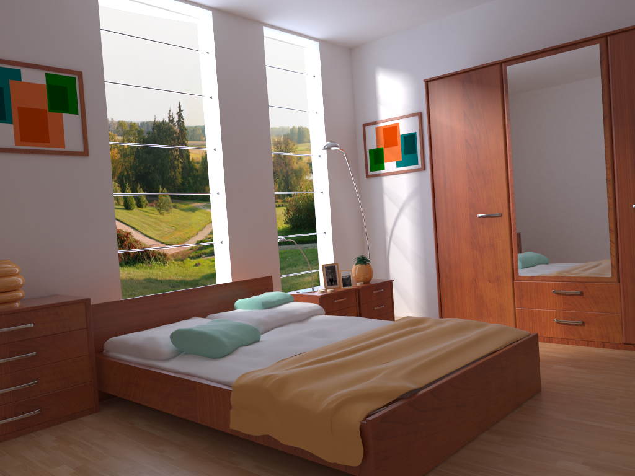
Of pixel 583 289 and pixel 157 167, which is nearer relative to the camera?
pixel 583 289

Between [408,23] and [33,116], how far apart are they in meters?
3.11

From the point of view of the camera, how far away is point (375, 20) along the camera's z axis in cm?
462

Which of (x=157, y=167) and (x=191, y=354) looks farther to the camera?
(x=157, y=167)

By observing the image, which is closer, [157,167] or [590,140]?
[590,140]

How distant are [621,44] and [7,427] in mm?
4010

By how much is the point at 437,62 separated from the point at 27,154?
3.28 meters

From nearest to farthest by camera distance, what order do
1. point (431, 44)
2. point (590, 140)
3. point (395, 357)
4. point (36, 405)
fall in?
1. point (395, 357)
2. point (36, 405)
3. point (590, 140)
4. point (431, 44)

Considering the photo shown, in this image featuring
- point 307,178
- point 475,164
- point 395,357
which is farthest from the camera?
point 307,178

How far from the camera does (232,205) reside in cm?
420

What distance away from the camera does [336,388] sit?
80.0 inches

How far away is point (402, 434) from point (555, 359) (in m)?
1.89

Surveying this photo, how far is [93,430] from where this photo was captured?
2685mm

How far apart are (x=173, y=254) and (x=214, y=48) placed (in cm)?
268

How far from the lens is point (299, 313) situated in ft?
11.6

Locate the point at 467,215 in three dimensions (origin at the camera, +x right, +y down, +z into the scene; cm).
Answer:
(113, -17, 413)

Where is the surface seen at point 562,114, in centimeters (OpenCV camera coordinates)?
(161, -81, 362)

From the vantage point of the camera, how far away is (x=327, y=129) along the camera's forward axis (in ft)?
16.5

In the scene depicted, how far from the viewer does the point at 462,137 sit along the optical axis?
4109 mm

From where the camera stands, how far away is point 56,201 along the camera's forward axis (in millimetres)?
3229

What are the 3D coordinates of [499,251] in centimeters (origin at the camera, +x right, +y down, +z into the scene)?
(132, 10, 398)

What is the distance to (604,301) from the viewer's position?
3.53 metres

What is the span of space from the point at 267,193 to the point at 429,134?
137 cm
